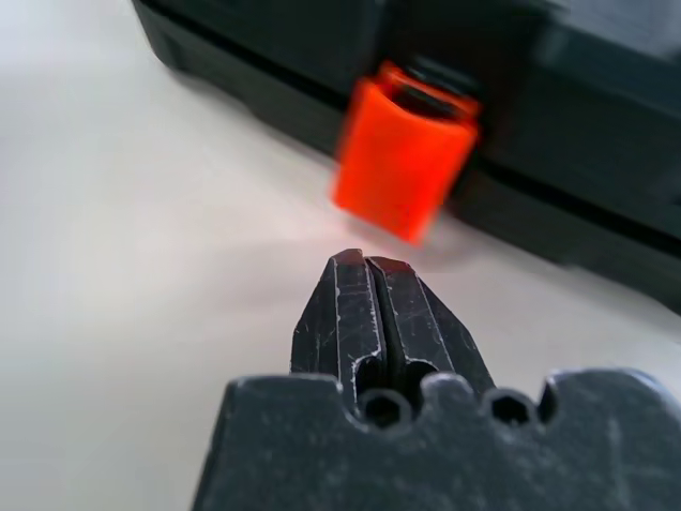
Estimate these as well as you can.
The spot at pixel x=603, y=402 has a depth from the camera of 2.0 inches.
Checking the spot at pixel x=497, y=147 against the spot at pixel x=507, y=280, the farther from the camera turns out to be the spot at pixel x=507, y=280.
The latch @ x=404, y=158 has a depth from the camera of 3.8 inches.
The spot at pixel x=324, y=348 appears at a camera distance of 2.6 inches.
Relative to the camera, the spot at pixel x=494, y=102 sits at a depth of 3.7 inches.
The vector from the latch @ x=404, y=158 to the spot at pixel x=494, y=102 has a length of 0.9 inches.
